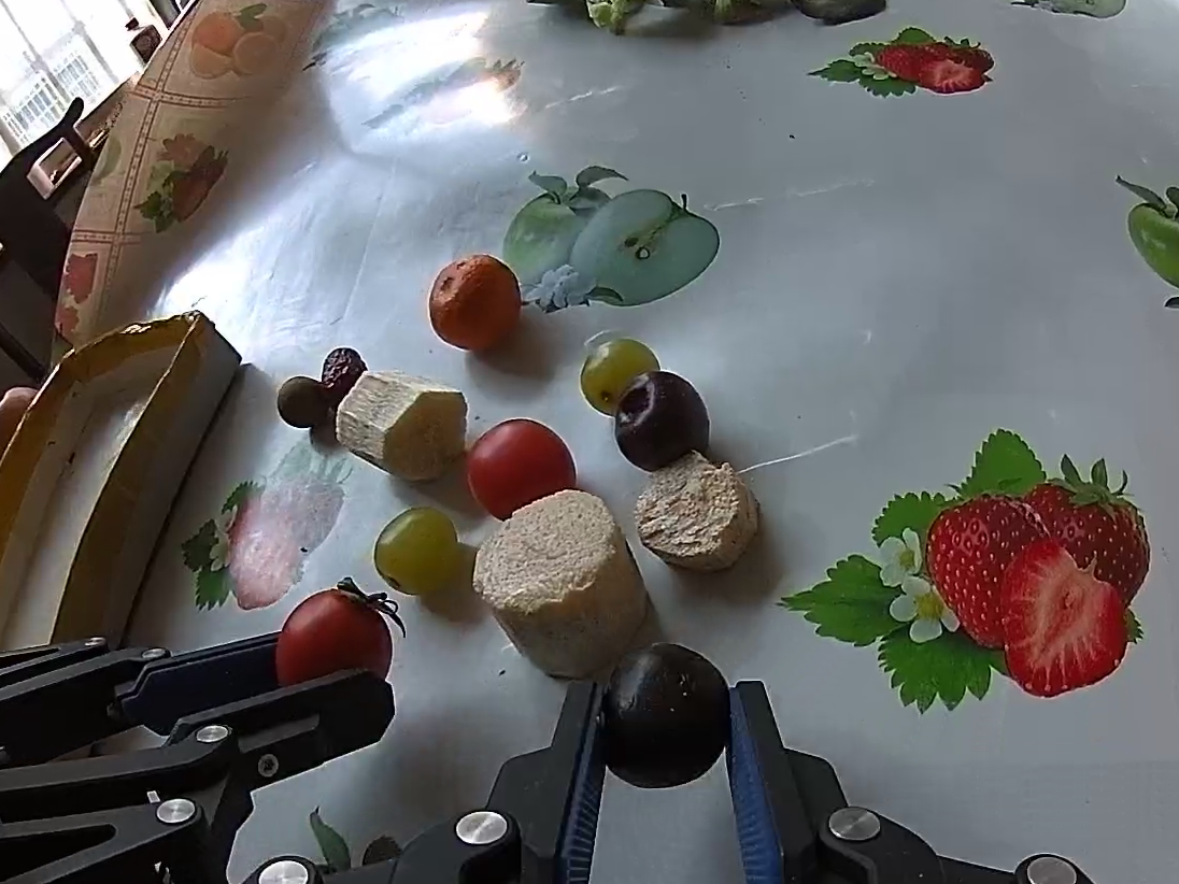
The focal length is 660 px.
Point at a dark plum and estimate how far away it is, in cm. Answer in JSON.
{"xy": [666, 729], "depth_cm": 11.3}
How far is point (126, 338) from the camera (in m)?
0.282
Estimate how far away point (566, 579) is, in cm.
14.8
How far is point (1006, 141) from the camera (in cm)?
21.5
